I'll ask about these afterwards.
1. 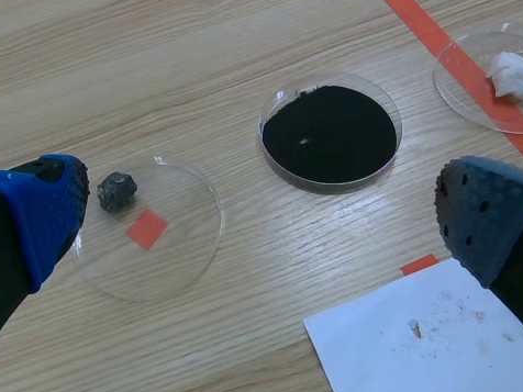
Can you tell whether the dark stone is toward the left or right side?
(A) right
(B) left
(B) left
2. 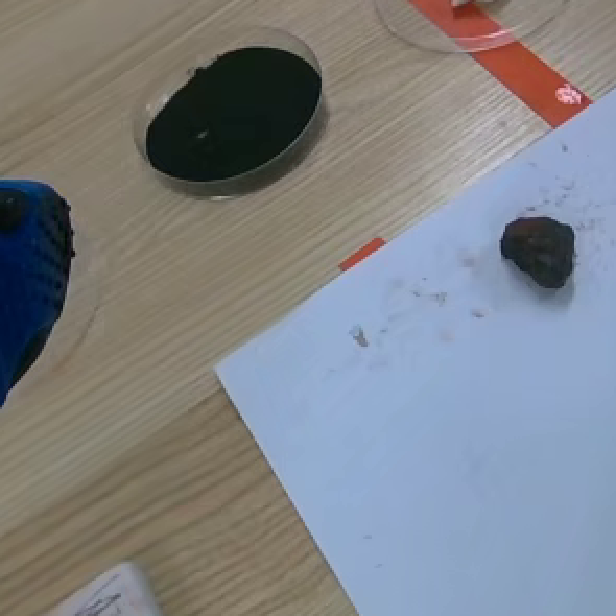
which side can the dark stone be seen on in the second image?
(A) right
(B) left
(A) right
